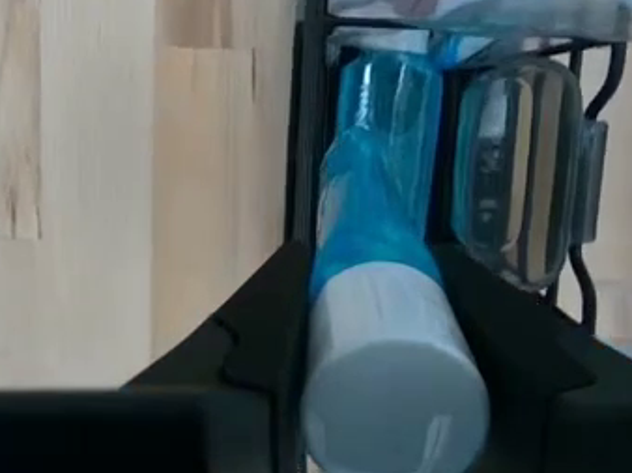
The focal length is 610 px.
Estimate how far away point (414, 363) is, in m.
0.067
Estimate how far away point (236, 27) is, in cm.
23.7
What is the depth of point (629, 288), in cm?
25.4
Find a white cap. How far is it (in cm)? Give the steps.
Pixel: (393, 389)
Opposite edges: (307, 379), (481, 379)
Size in pixels = 481 - 307 = 174 px
Actual size ≈ 2.0 cm
Depth = focal length * actual size / size in pixels = 610 * 2.0 / 174 = 7.0 cm
